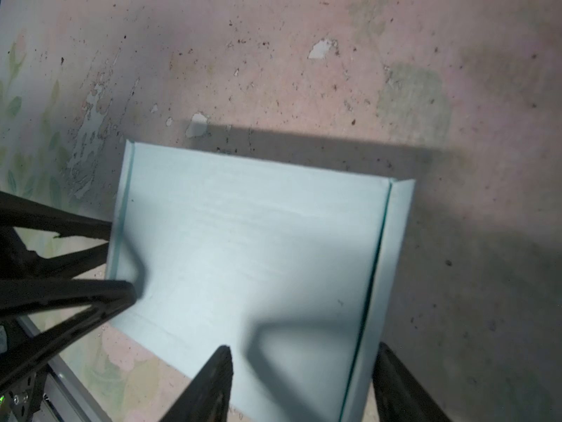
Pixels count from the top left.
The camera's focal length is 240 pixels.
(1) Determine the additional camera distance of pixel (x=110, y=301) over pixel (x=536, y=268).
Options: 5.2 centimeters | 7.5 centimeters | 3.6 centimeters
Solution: 3.6 centimeters
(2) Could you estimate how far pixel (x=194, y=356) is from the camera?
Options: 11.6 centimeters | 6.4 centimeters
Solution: 11.6 centimeters
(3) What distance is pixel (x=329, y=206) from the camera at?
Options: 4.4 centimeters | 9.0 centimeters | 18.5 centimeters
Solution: 9.0 centimeters
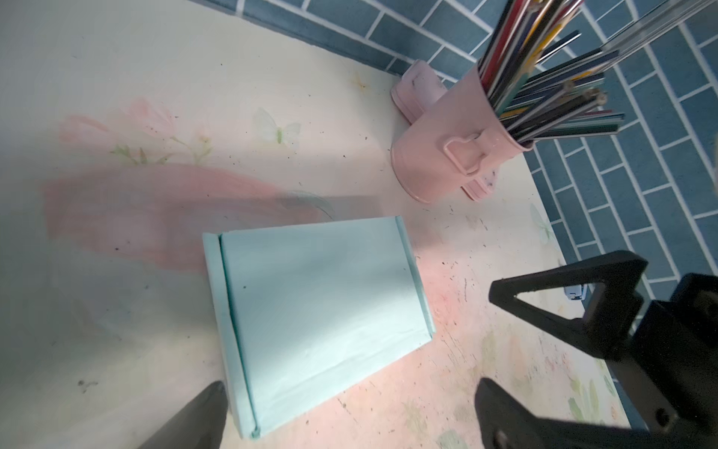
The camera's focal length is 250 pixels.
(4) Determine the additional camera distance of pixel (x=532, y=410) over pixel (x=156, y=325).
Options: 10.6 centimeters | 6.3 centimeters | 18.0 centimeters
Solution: 18.0 centimeters
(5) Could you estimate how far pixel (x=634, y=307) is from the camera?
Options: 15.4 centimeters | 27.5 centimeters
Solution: 15.4 centimeters
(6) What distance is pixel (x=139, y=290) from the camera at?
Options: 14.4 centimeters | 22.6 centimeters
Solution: 14.4 centimeters
